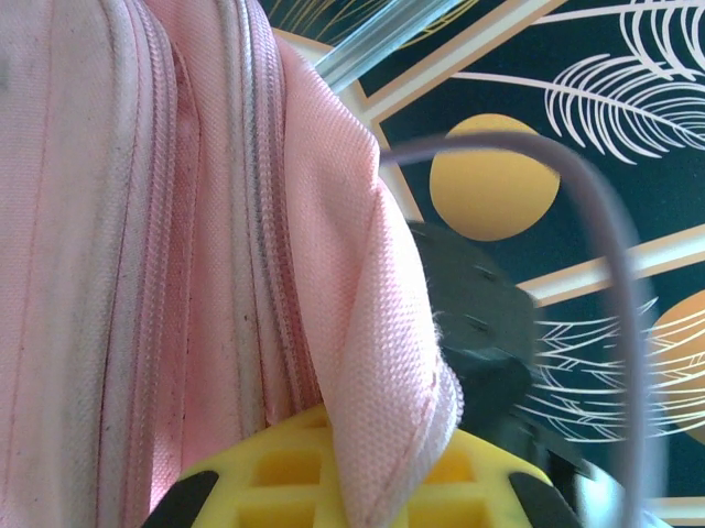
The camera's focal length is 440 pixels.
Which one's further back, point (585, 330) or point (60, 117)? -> point (585, 330)
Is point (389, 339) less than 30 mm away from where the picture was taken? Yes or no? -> No
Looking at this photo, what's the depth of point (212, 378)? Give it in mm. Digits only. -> 93
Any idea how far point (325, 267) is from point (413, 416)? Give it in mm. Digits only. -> 31
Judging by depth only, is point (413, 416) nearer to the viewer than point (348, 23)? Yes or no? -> Yes
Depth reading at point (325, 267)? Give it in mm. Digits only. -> 79
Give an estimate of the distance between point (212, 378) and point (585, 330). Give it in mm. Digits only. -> 625
